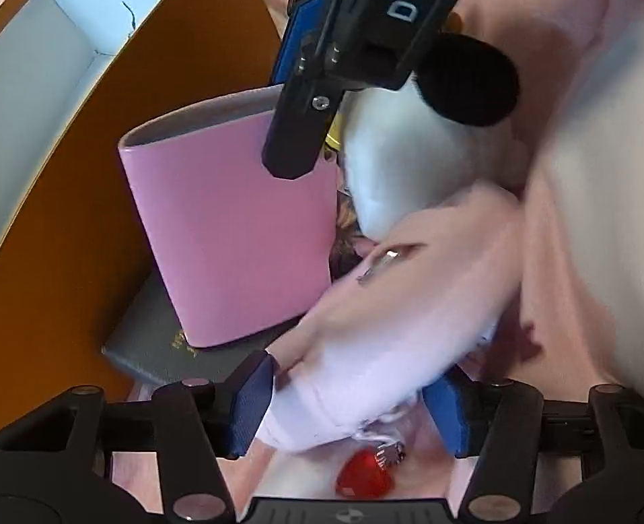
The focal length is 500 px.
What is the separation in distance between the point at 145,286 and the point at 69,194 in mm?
60

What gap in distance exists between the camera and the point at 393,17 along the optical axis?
0.288 ft

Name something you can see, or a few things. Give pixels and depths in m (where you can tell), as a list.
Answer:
- white toy (408, 155): 0.160 m
- red heart (365, 479)
- grey box (172, 351): 0.219 m

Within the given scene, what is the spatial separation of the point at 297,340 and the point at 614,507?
0.360ft

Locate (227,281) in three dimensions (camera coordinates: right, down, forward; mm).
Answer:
(-36, 7, 189)

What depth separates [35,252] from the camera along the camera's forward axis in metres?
0.192

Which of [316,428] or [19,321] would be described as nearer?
[316,428]

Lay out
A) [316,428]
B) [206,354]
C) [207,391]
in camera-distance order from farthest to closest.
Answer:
[206,354] > [316,428] > [207,391]

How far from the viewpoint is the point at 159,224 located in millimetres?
167

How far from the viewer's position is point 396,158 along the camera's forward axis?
0.529 feet

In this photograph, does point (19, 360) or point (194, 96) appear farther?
point (194, 96)

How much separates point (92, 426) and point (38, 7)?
1.312ft

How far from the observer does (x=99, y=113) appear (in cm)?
20.5

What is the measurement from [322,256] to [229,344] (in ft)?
0.188

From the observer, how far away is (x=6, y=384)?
187 mm

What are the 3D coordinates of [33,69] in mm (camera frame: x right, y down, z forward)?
(-246, -159, 353)

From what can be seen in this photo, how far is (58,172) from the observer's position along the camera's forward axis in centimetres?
19.4

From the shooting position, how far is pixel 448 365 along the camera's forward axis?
0.135m
